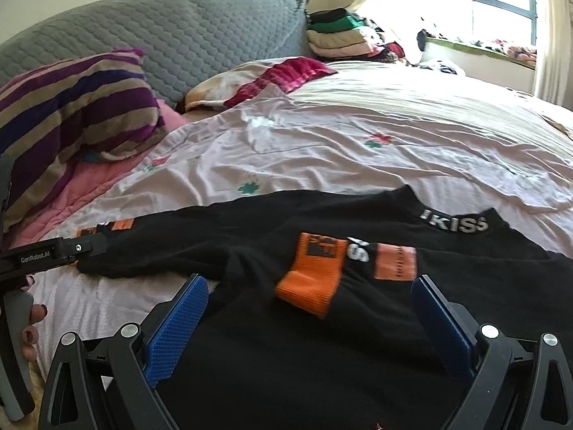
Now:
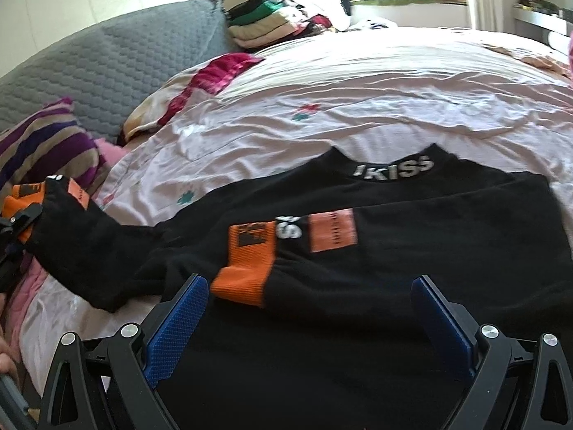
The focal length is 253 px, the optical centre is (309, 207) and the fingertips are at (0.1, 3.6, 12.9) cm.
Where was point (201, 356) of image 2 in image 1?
[240, 354]
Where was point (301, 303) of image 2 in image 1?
[362, 322]
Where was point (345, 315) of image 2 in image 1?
[399, 341]
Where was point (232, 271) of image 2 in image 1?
[298, 276]
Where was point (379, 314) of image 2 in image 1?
[426, 345]
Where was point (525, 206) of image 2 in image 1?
[552, 284]
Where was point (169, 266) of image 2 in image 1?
[231, 254]
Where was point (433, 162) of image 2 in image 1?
[488, 225]
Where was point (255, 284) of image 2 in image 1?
[321, 295]
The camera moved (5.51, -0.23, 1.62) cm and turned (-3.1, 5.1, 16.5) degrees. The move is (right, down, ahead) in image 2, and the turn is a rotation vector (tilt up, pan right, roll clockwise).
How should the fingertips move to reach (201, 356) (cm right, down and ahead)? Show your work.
Same point in image 1: (240, 354)
Lens distortion: too large to triangulate
Estimated depth ≈ 15.7 cm
Right of the camera ≈ -8.3 cm
Down from the camera ≈ 11.4 cm
Offset = (right, down, depth) − fingertips = (-8.3, 11.4, 15.7) − (0.1, 3.6, 12.9) = (-8.4, 7.8, 2.8) cm
Would the fingertips close on that exact spot? no
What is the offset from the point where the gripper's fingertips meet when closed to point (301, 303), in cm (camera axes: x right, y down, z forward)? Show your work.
Same point in image 1: (362, 322)
Lens distortion: too large to triangulate
Estimated depth ≈ 17.8 cm
Right of the camera ≈ -0.6 cm
Down from the camera ≈ 7.1 cm
Offset = (right, down, depth) − fingertips = (-0.6, 7.1, 17.8) − (0.1, 3.6, 12.9) = (-0.7, 3.5, 4.9) cm
Would the fingertips close on that exact spot? no
